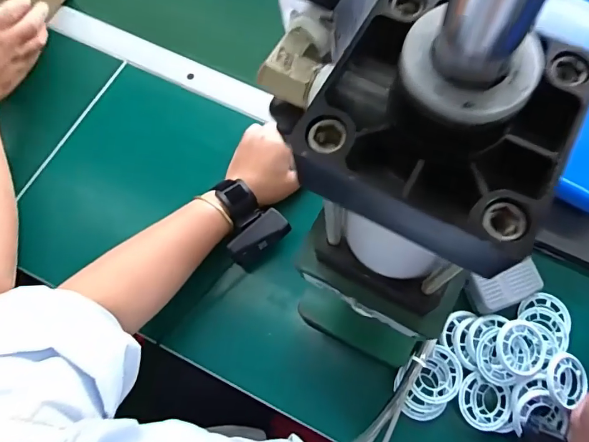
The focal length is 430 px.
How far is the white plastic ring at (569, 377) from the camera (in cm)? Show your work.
Opposite edges: (567, 352), (567, 409)
Physical size ≈ 5.9 cm
Size in the image = 409 - 352 = 57 px
Distance from the camera = focal length · physical size / size in the image = 430 · 5.9 / 57 = 44.5 cm
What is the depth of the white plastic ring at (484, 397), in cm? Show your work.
Opposite edges: (477, 371), (477, 429)
Physical size ≈ 6.0 cm
Size in the image = 429 - 371 = 58 px
Distance from the camera = focal length · physical size / size in the image = 430 · 6.0 / 58 = 44.5 cm
